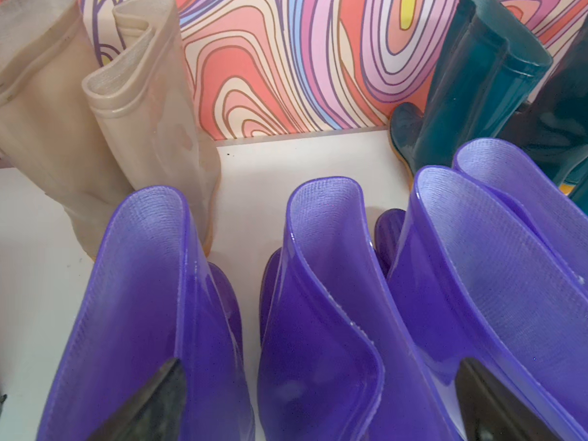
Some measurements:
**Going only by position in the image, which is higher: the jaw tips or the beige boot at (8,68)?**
the beige boot at (8,68)

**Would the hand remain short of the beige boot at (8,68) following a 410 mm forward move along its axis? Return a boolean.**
false

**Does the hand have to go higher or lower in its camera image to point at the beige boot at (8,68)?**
up

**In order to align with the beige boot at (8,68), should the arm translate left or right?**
left

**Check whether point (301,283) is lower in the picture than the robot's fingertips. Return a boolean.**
false

